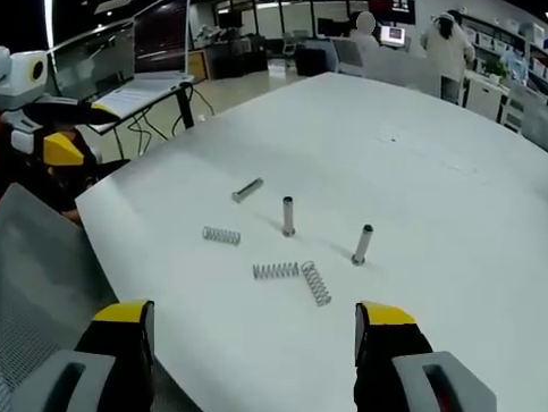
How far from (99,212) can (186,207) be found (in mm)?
198

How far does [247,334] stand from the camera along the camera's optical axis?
22.0 cm

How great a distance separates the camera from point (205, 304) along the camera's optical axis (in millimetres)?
246

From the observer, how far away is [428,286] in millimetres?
237

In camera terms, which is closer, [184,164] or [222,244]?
[222,244]

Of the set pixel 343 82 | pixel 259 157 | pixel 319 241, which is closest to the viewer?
pixel 319 241

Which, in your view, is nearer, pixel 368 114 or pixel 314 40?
pixel 368 114

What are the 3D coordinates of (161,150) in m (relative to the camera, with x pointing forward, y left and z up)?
(0.543, 0.279, 0.140)

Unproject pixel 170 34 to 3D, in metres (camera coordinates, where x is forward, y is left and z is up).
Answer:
(0.446, 0.246, 0.430)

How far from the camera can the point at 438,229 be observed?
298 mm

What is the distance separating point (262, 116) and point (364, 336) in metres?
0.638

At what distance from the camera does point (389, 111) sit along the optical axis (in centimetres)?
63.8

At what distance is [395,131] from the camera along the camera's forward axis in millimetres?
539

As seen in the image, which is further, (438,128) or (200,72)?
(200,72)

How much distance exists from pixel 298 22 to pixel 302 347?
6220mm

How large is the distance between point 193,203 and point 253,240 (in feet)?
0.432

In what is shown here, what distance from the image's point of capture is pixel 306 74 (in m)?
4.139

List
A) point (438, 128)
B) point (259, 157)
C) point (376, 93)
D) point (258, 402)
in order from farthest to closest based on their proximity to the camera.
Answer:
1. point (376, 93)
2. point (438, 128)
3. point (259, 157)
4. point (258, 402)

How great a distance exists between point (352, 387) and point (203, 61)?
5.430 meters

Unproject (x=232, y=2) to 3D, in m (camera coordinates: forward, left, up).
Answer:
(4.207, 0.862, 4.912)

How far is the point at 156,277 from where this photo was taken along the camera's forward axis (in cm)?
27.4

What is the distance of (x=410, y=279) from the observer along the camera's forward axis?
248 millimetres

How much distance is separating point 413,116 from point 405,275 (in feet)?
1.889
